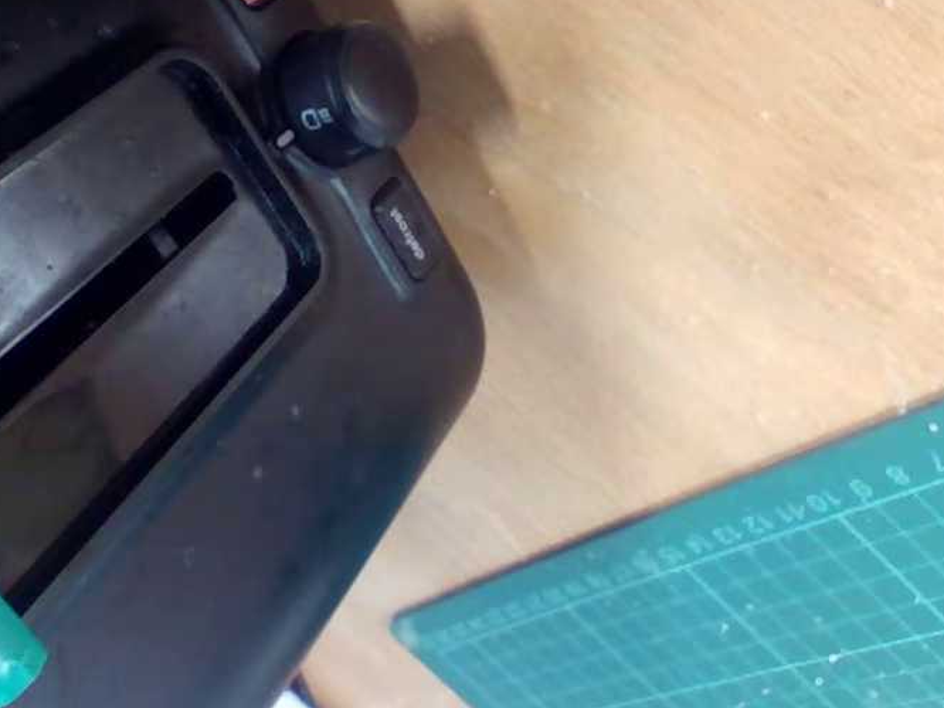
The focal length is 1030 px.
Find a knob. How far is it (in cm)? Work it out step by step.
Position in the image: (343, 65)
Edges: (284, 113), (412, 70)
Apparent span = √((412 - 284)² + (113 - 70)²) = 135 px
Actual span ≈ 3.7 cm
Distance = focal length · actual span / apparent span = 1030 · 3.7 / 135 = 28.2 cm
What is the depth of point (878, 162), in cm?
28.8
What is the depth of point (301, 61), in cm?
26.8
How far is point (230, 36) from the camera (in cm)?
26.4
